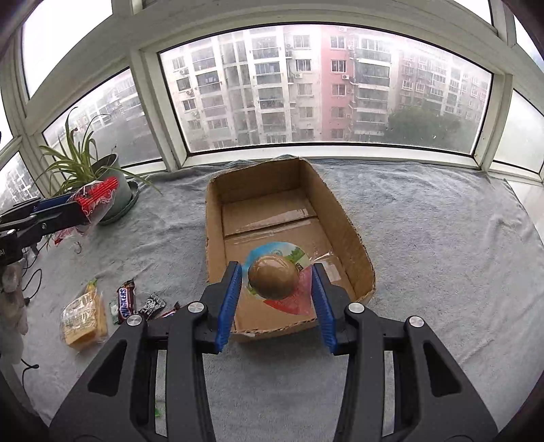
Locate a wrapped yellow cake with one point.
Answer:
(83, 314)

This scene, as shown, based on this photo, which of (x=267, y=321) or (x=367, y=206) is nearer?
(x=267, y=321)

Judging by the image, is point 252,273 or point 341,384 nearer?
point 252,273

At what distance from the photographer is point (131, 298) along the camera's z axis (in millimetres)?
246

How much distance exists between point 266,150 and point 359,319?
1.454ft

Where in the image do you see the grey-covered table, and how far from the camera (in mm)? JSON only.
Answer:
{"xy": [425, 221], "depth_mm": 299}

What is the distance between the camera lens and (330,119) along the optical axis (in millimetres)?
415

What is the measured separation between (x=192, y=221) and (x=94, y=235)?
0.287 meters

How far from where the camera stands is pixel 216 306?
7.9cm

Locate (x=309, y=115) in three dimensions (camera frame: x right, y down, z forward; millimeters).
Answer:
(79, -216, 415)

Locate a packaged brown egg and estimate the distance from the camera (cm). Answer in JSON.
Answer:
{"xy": [274, 280], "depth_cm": 10.3}

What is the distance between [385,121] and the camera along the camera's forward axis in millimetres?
399

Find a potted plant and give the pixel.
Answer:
[98, 176]

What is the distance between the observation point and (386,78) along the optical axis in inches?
12.80

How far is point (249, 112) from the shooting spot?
420mm

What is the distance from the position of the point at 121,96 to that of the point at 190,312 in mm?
570

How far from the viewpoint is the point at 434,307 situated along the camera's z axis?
0.198 m

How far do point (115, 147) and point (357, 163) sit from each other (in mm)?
659

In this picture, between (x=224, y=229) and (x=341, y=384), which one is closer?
(x=341, y=384)

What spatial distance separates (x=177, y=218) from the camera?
36.9 cm

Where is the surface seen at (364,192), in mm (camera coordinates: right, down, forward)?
(170, -42, 364)
